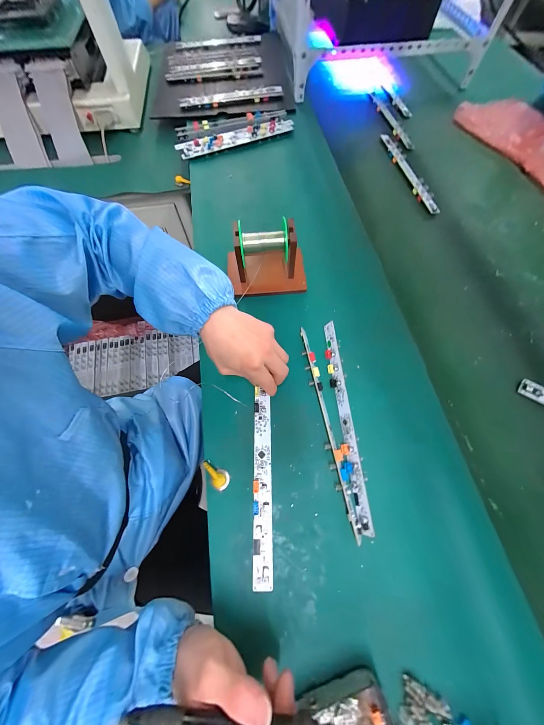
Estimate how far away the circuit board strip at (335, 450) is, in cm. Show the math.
Edge pixels: (306, 335), (359, 545)
True size ≈ 30.6 cm
Apparent size = √((359 − 306)² + (545 − 335)²) = 217 px
Focal length ≈ 240 px
Distance from the camera = focal length × true size ÷ apparent size = 240 × 30.6 ÷ 217 = 33.8 cm
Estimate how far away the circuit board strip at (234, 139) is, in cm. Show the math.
Edge pixels: (179, 152), (293, 123)
True size ≈ 30.2 cm
Apparent size = √((293 − 179)² + (152 − 123)²) = 118 px
Distance from the camera = focal length × true size ÷ apparent size = 240 × 30.2 ÷ 118 = 61.4 cm
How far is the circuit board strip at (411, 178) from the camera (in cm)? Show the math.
Edge pixels: (382, 134), (436, 215)
True size ≈ 22.7 cm
Apparent size = √((436 − 382)² + (215 − 134)²) = 97 px
Distance from the camera = focal length × true size ÷ apparent size = 240 × 22.7 ÷ 97 = 56.2 cm
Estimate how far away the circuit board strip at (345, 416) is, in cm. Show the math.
Edge pixels: (324, 325), (366, 537)
True size ≈ 30.8 cm
Apparent size = √((366 − 324)² + (537 − 325)²) = 216 px
Distance from the camera = focal length × true size ÷ apparent size = 240 × 30.8 ÷ 216 = 34.2 cm
